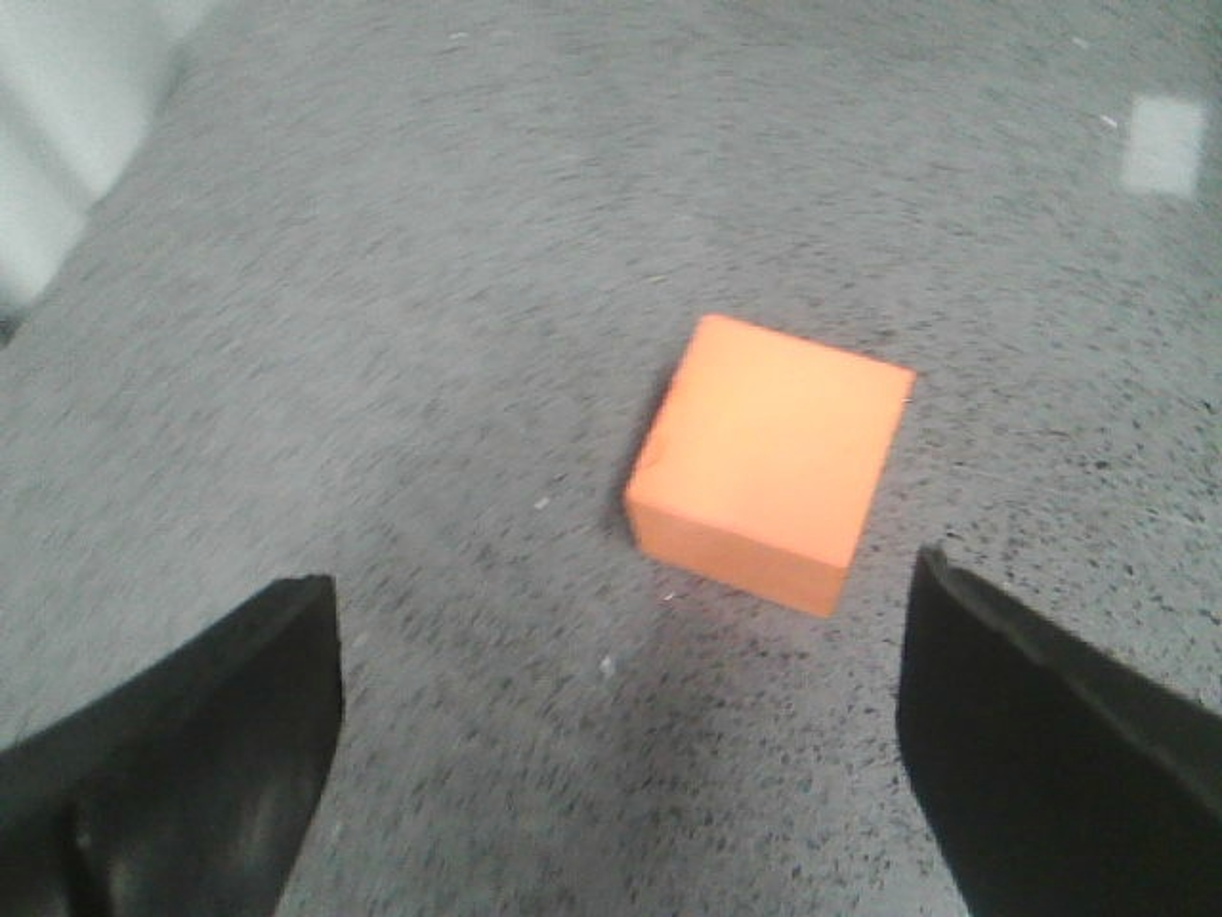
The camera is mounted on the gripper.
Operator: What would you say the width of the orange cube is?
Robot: roughly 6.1 cm
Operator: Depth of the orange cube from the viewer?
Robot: roughly 24.9 cm
